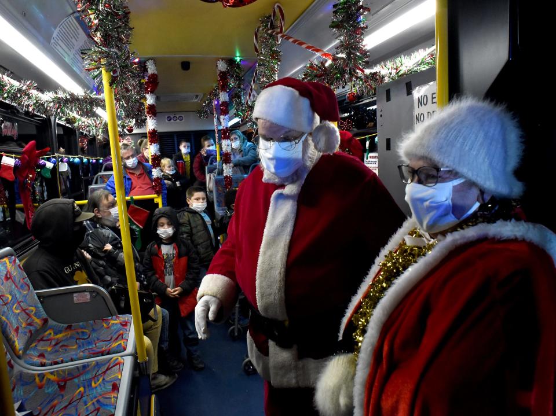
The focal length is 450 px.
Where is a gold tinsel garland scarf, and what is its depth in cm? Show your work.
Location: (386, 281)
Opposite edges: (353, 354), (419, 231)
Span in the image = sqrt((419 - 353)**2 + (354 - 231)**2) = 140 px
Actual span ~ 38.5 cm
Distance = focal length * actual span / span in the image = 450 * 38.5 / 140 = 123.8 cm
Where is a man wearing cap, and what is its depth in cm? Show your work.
Location: (59, 247)
Opposite edges: (59, 198), (59, 286)
Span in the image = 286 - 198 = 88 px
Actual span ~ 48.5 cm
Distance = focal length * actual span / span in the image = 450 * 48.5 / 88 = 248.0 cm
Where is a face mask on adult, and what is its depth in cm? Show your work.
Location: (434, 205)
Opposite edges: (405, 196), (468, 216)
Span in the image = sqrt((468 - 405)**2 + (216 - 196)**2) = 66 px
Actual span ~ 17.2 cm
Distance = focal length * actual span / span in the image = 450 * 17.2 / 66 = 117.3 cm
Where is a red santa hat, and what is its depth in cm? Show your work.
Location: (302, 110)
Opposite edges: (262, 90), (339, 133)
Span in the image = sqrt((339 - 262)**2 + (133 - 90)**2) = 88 px
Actual span ~ 32.6 cm
Distance = focal length * actual span / span in the image = 450 * 32.6 / 88 = 166.7 cm
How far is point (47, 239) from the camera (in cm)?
242.2
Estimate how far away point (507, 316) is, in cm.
94.3
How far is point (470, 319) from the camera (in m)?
0.949
